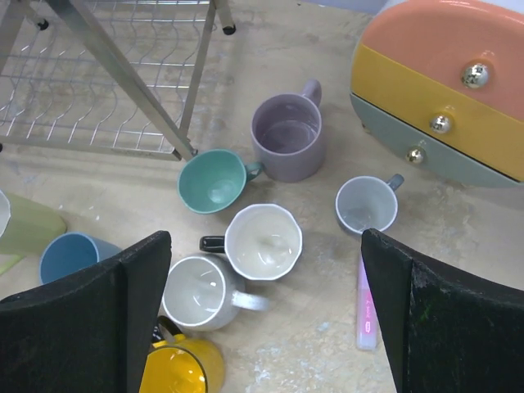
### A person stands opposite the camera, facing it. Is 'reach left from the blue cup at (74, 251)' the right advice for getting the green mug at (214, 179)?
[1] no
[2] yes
[2]

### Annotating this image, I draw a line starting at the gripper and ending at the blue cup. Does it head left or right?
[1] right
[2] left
[2]

